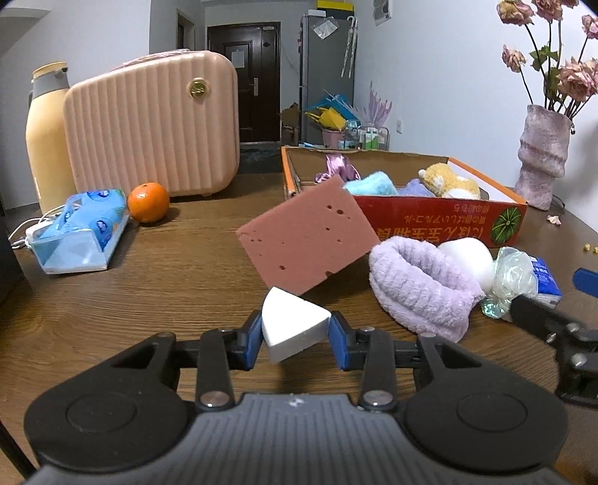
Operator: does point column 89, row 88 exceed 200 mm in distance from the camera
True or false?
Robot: true
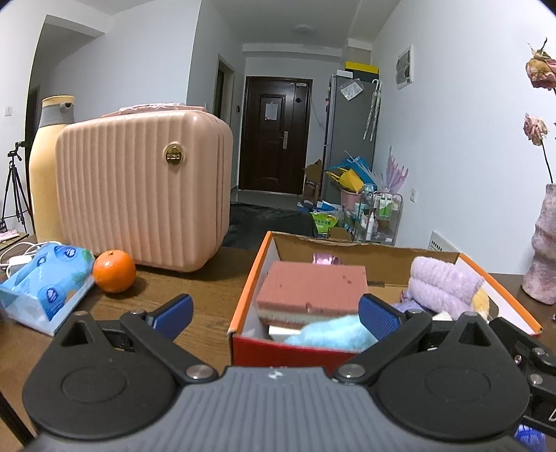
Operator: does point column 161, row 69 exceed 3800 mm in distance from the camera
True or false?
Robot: false
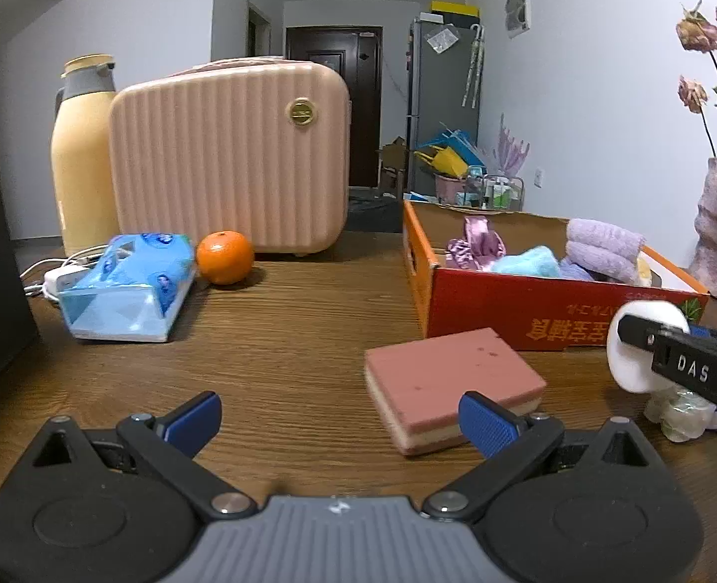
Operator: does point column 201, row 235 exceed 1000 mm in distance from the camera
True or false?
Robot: false
